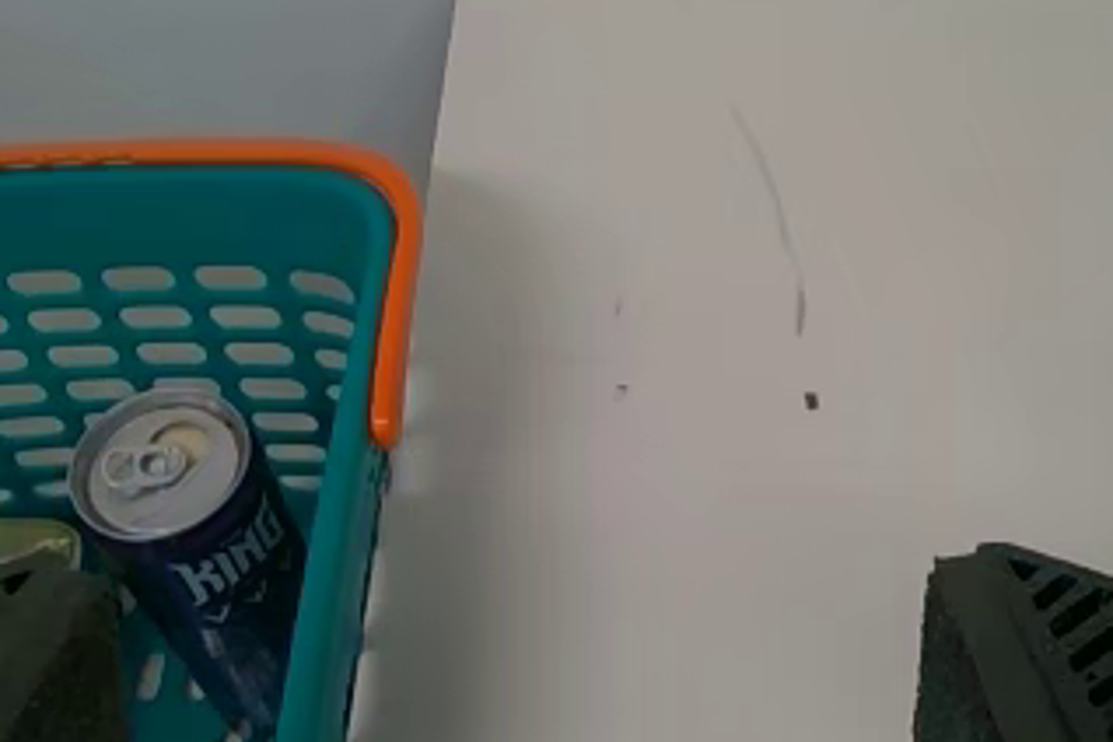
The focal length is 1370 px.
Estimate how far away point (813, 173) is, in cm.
47.0
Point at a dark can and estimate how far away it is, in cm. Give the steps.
Location: (180, 505)
Opposite edges: (138, 597), (293, 515)
Apparent span = sqrt((293 - 138)^2 + (597 - 515)^2) = 175 px
Real span ≈ 5.2 cm
Depth = focal length * real span / apparent span = 1370 * 5.2 / 175 = 40.7 cm
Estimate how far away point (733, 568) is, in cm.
38.8
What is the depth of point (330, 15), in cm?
57.2
